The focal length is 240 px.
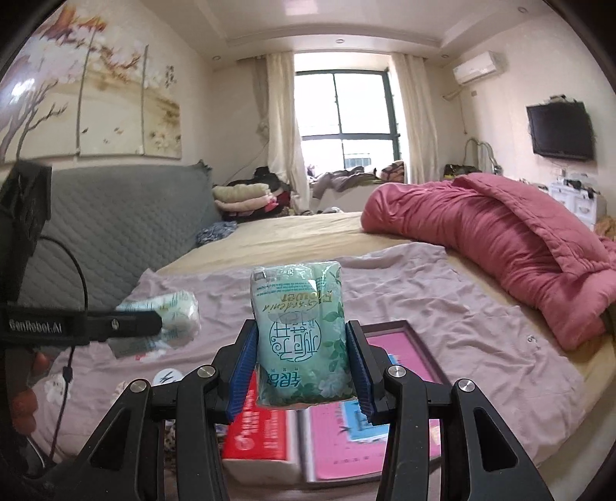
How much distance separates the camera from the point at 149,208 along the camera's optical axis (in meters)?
1.05

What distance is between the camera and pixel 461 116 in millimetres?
2459

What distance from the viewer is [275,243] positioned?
4.105 ft

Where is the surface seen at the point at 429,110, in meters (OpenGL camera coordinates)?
(1.744, 2.134, -2.471)

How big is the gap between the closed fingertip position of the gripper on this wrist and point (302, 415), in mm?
239

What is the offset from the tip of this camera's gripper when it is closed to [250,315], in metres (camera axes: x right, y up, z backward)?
(-0.141, -0.101, -0.472)

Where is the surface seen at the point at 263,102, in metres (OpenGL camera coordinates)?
(-0.533, 2.123, -2.585)

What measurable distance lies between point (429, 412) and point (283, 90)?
325.1cm

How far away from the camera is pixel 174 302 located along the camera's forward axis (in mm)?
158

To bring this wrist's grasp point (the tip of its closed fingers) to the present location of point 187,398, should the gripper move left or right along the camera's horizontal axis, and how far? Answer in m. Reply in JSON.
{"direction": "left", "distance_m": 0.039}

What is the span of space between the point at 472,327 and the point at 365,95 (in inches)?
158.79

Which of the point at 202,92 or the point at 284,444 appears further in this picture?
the point at 202,92

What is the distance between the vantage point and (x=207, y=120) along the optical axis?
92.32 inches

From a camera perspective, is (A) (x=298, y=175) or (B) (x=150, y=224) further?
(A) (x=298, y=175)

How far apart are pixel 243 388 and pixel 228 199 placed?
6.985 feet

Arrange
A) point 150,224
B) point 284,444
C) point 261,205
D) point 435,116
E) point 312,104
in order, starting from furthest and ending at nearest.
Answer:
point 312,104
point 435,116
point 261,205
point 150,224
point 284,444

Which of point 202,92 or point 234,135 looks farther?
point 234,135

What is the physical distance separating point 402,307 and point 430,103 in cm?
336.5

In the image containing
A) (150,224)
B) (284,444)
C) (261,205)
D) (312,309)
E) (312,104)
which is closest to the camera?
(312,309)

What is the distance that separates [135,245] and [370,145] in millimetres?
3680

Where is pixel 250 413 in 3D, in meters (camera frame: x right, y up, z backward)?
(-0.062, -0.175, -0.233)

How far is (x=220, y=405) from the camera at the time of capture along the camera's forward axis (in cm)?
6.5

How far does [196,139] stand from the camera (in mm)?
2052

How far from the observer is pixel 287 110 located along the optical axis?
2519mm

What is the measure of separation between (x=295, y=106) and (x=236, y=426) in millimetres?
3098

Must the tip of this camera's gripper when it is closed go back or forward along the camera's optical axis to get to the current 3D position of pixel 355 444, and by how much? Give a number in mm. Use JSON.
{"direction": "forward", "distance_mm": 116}

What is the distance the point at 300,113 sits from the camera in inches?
127.94
